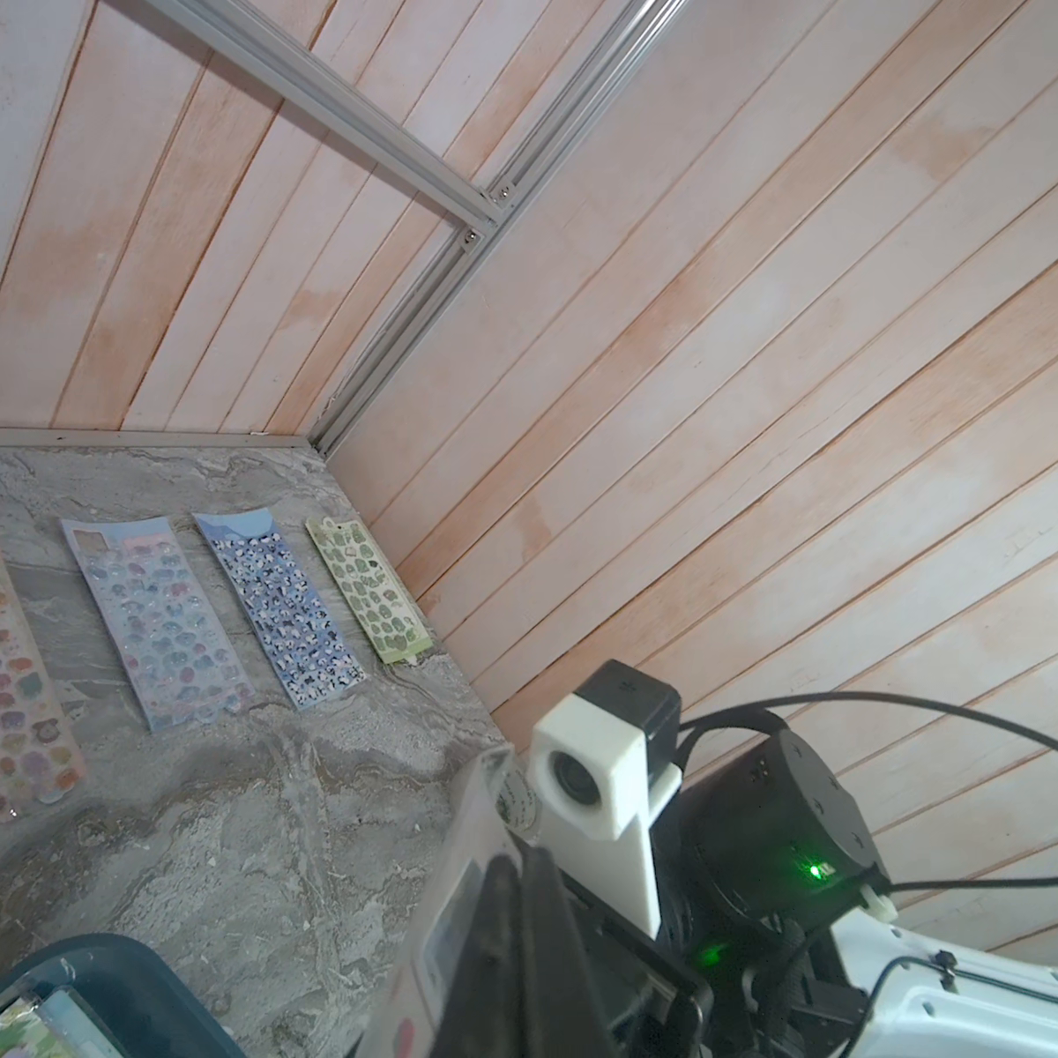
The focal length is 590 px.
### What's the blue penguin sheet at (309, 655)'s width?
7.4 cm

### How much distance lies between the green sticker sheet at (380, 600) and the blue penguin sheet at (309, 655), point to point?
13.8 cm

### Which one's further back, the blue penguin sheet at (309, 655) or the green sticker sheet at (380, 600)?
the green sticker sheet

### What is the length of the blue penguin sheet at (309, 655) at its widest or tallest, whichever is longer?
21.3 cm

